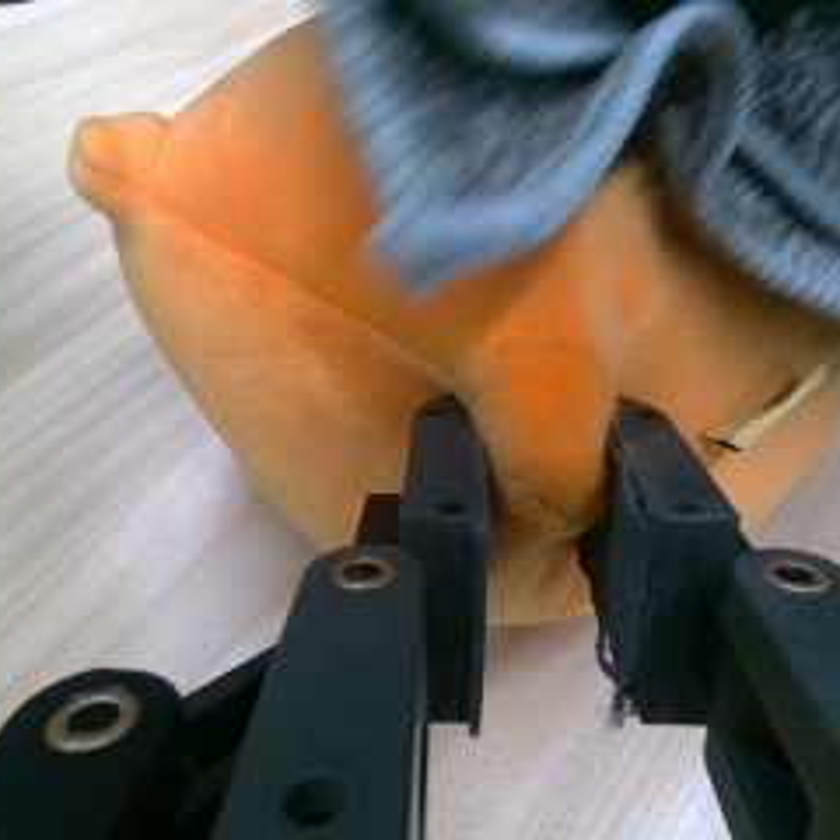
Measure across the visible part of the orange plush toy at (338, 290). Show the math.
Actual size ≈ 13.3 cm
Edge pixels: (71, 170), (786, 491)
Apparent size = √((786 − 71)² + (491 − 170)²) = 784 px
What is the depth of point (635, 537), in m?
0.079
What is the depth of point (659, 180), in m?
0.111
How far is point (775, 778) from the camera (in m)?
0.067
